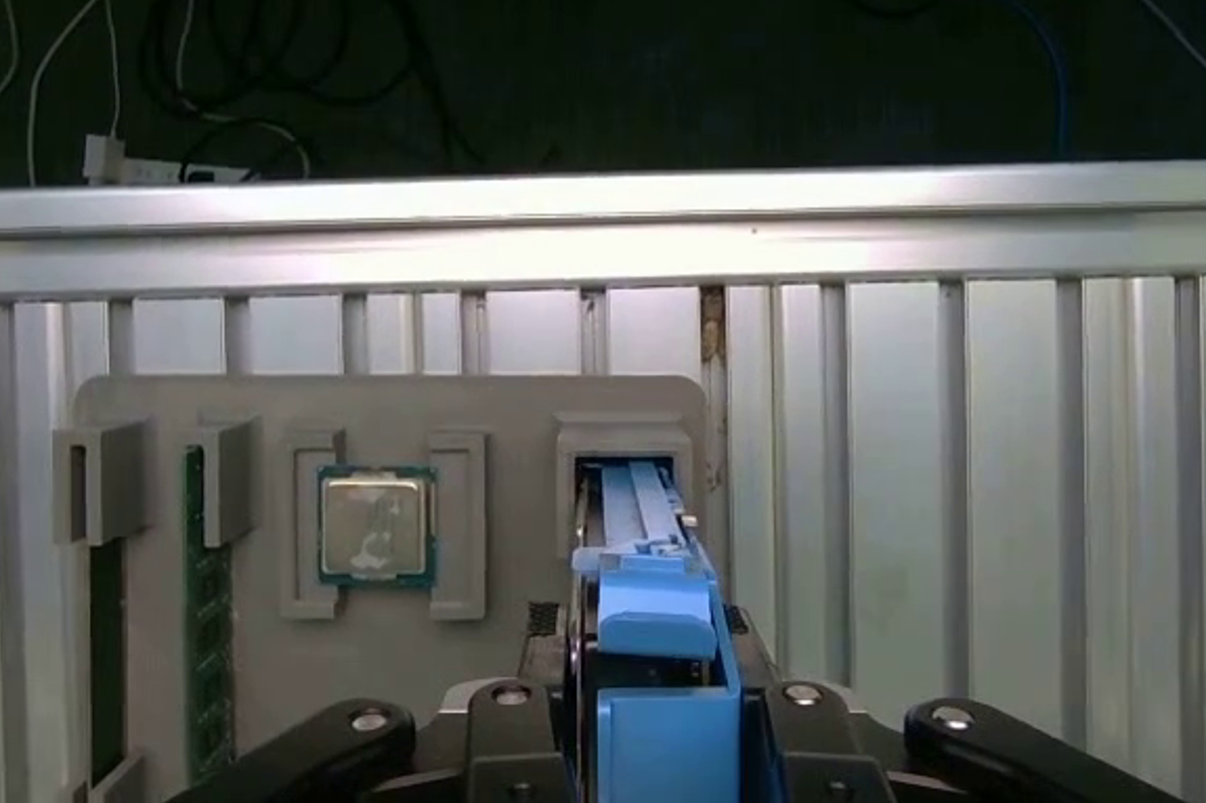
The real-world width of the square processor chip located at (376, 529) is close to 3.6 cm.
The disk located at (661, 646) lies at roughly 12.3 cm from the camera.
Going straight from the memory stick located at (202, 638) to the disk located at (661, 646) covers 18.6 cm.
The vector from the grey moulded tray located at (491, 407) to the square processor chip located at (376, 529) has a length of 5.1 cm.
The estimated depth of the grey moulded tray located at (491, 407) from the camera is 26.6 cm.
